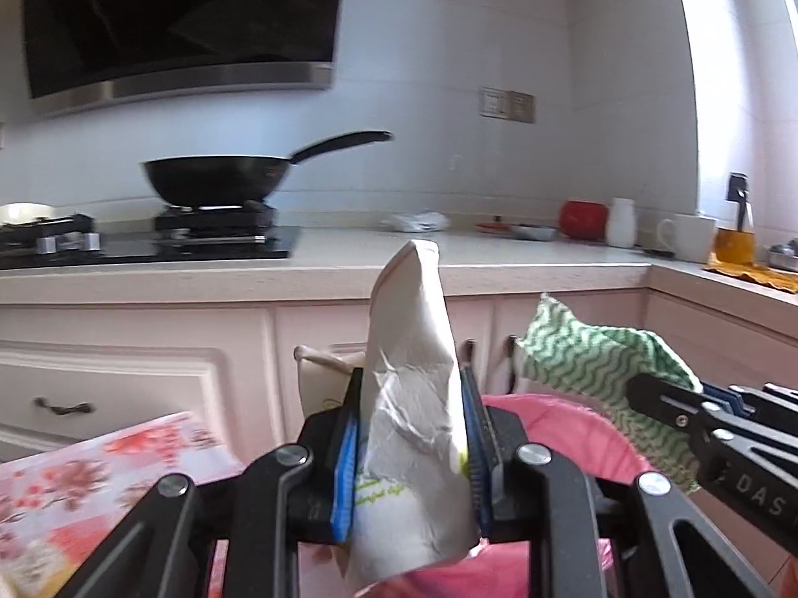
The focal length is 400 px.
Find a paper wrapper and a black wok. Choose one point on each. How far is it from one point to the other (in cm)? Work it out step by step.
Paper wrapper: pixel (413, 500), depth ≈ 8.0 cm
Black wok: pixel (187, 182), depth ≈ 58.8 cm
Offset in the image plane ≈ 44.4 cm
Depth offset = 58.8 - 8.0 = 50.8 cm
Distance = sqrt(offset in the image plane^2 + depth offset^2) = sqrt(44.4^2 + 50.8^2) = 67.5 cm
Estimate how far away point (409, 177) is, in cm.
105.0
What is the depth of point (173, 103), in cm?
84.6
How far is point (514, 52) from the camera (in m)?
1.04
